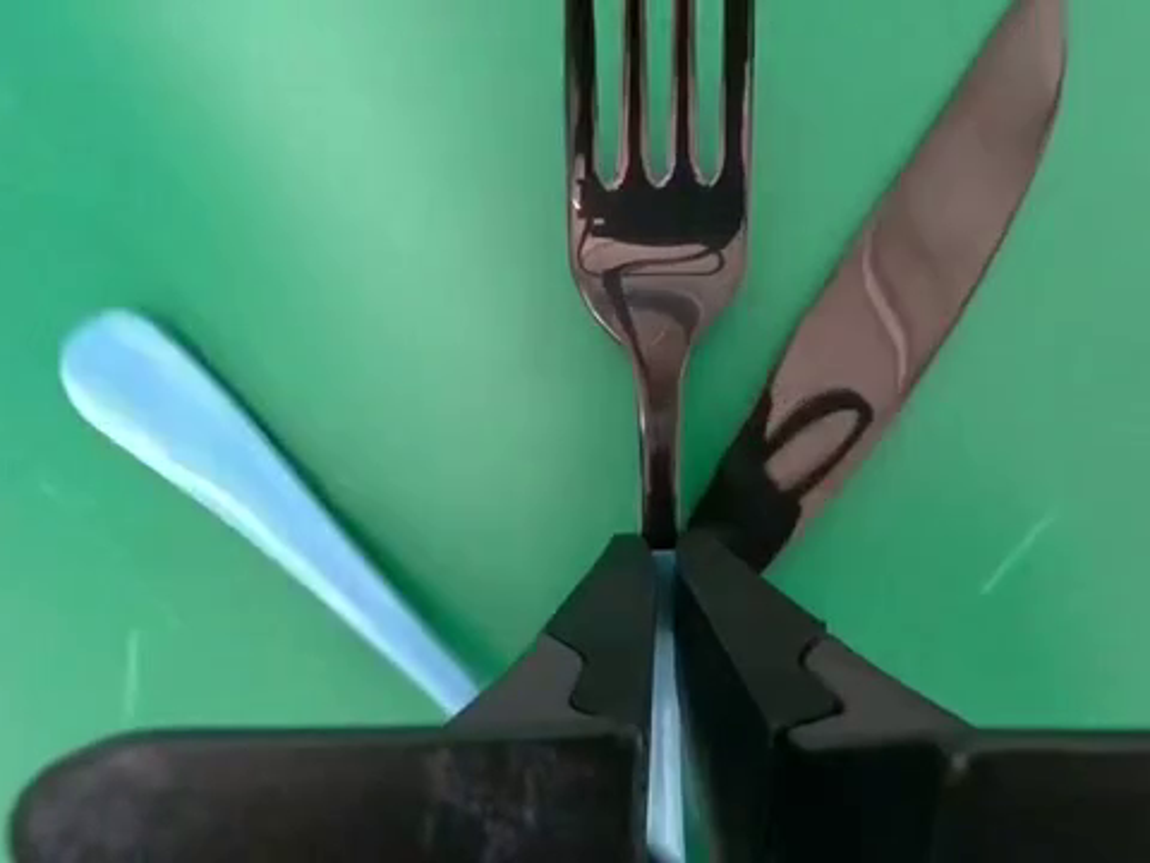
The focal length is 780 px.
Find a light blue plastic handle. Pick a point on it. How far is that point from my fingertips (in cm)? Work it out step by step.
Where the fingertips would meet: at (672, 574), depth ≈ 11.0 cm
Light blue plastic handle: at (144, 394), depth ≈ 12.2 cm
Forward = object depth - fingertip depth = 12.2 - 11.0 = 1.2 cm
Right of the fingertips ≈ -8.2 cm
Down from the fingertips ≈ -2.6 cm
Total distance = sqrt(forward^2 + right^2 + down^2) = sqrt(1.2^2 + (-8.2)^2 + (-2.6)^2) = 8.7 cm
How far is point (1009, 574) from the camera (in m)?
0.12
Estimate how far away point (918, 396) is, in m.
0.12
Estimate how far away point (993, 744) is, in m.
0.04
